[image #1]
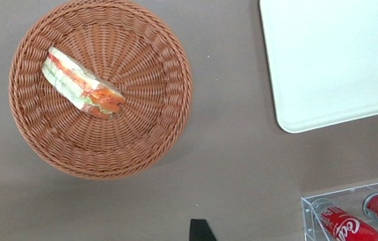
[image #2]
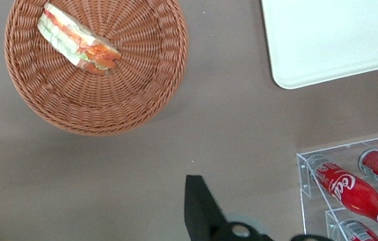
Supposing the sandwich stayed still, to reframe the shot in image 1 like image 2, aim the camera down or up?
Down
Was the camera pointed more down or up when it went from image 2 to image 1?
Up
